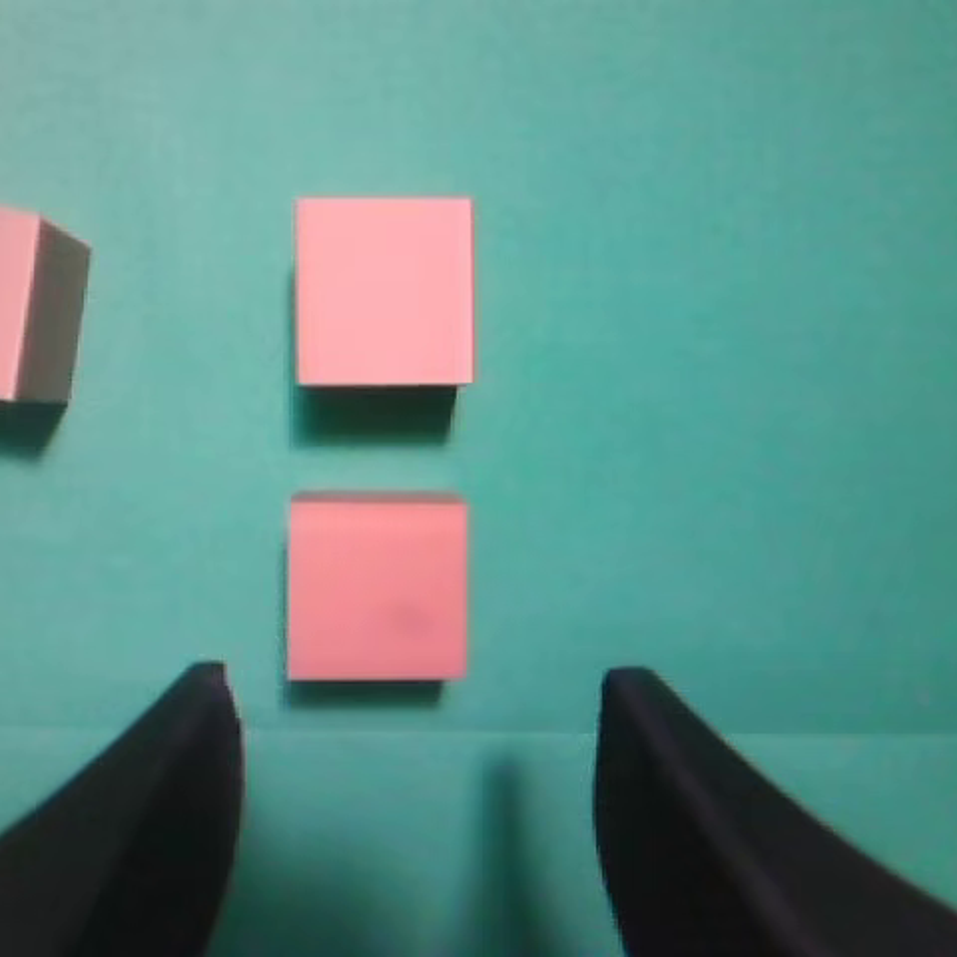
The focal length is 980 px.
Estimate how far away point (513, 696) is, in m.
0.195
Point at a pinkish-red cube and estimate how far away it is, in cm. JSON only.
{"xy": [375, 597], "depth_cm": 16.4}
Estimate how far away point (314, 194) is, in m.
0.191
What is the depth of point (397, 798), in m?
0.195
